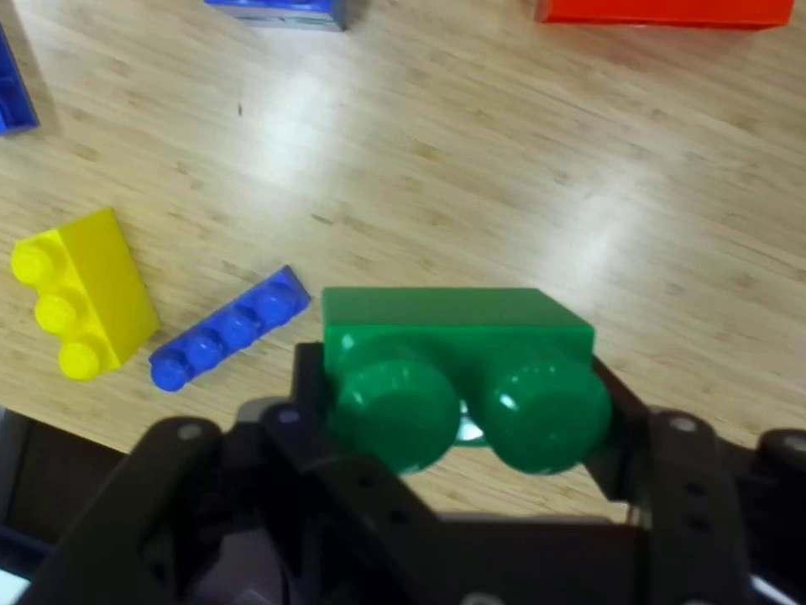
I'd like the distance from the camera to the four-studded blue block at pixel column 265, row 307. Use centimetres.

42.7

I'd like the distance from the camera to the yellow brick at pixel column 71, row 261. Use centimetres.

37.5

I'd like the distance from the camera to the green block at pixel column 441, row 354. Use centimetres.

13.8

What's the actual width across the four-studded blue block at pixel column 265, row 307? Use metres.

0.033

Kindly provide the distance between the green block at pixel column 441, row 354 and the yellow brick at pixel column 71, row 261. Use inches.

11.9

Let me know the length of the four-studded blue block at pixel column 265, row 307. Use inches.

5.1

